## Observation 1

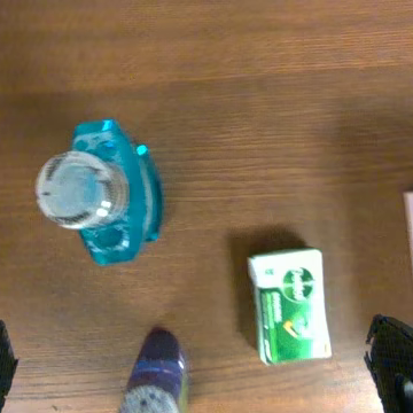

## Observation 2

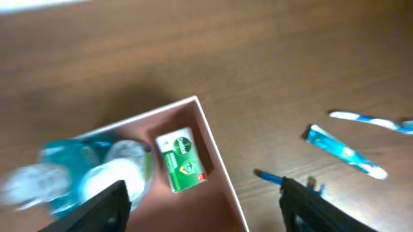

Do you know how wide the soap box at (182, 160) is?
Approximately 0.05 meters

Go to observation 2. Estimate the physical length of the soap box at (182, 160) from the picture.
Approximately 0.09 meters

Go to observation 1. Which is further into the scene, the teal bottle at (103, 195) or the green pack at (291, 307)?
The green pack

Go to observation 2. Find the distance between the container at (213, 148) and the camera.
Approximately 0.28 meters

